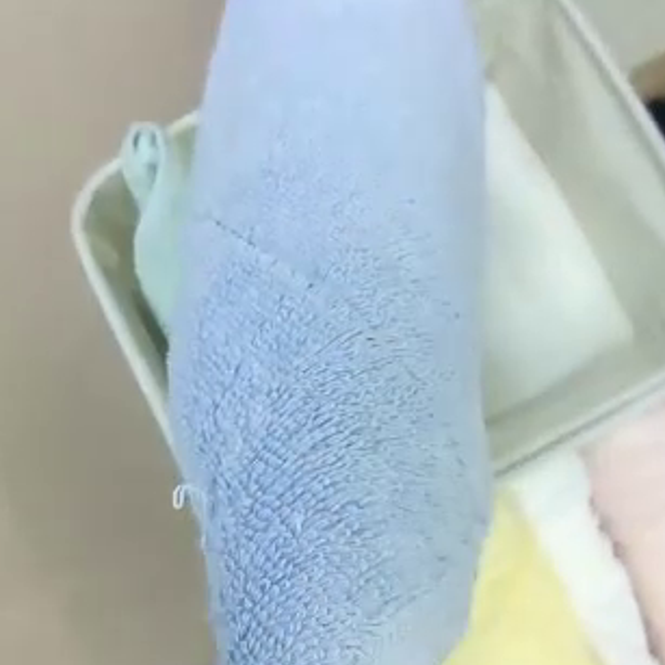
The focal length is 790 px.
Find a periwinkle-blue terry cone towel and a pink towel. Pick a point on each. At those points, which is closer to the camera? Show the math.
Periwinkle-blue terry cone towel: pixel (326, 334), depth ≈ 11.6 cm
Pink towel: pixel (663, 475), depth ≈ 40.5 cm
Compare the depths: 11.6 < 40.5
Answer: periwinkle-blue terry cone towel
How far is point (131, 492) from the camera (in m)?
0.506
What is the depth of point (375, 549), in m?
0.099
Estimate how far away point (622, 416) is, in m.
0.349
